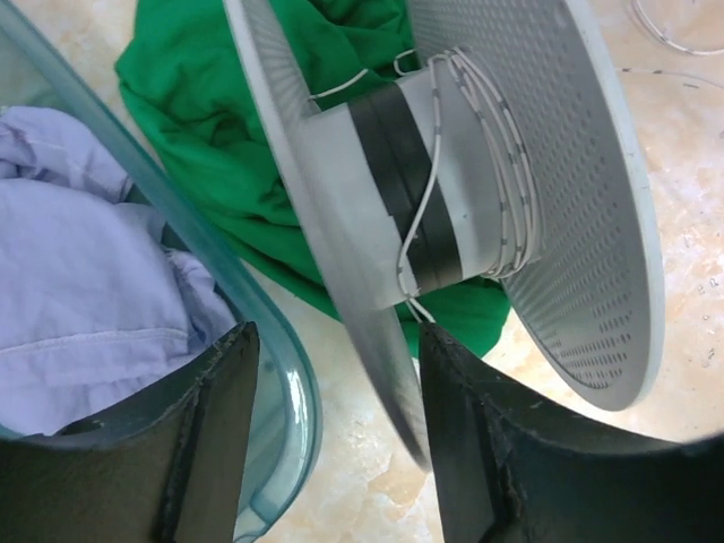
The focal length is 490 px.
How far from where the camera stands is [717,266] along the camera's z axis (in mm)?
269

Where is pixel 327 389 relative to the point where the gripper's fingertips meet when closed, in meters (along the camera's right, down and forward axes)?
(-0.015, 0.058, 0.168)

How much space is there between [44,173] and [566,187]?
1.115ft

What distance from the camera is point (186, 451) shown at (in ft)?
0.25

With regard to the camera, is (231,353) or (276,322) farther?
(276,322)

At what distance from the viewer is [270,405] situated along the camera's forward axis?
0.28 metres

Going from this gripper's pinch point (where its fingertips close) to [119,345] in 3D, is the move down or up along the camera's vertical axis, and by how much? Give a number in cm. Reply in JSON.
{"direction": "down", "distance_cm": 2.4}

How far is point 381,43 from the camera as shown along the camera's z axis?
0.26 metres

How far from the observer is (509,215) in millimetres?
163

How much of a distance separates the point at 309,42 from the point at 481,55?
0.12 meters

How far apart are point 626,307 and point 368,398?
21.1 cm

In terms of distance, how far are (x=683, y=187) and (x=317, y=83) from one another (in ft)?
0.67

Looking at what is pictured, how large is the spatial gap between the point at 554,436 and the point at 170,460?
5.4 centimetres

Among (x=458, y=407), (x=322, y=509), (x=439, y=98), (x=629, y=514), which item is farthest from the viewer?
(x=322, y=509)

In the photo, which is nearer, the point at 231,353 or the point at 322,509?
the point at 231,353

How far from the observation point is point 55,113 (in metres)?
0.31

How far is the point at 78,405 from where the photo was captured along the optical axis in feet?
0.93

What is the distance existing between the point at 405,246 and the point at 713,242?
19.9cm

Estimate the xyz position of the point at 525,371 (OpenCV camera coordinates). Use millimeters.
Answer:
(96, 59, 292)

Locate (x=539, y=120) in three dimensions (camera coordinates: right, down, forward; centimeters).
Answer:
(4.7, -4.0, 13.1)

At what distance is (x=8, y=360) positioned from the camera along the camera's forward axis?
265 mm

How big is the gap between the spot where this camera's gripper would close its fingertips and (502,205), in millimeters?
68

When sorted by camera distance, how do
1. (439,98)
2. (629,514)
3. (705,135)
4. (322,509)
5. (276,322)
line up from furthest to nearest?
1. (322,509)
2. (705,135)
3. (276,322)
4. (439,98)
5. (629,514)

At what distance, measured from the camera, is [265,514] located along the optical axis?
0.24 meters

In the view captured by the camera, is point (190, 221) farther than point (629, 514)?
Yes

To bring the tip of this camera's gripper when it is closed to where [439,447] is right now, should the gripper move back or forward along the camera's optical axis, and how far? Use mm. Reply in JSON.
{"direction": "back", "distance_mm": 35}

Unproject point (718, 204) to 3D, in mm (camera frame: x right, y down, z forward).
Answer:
(189, -36, 267)
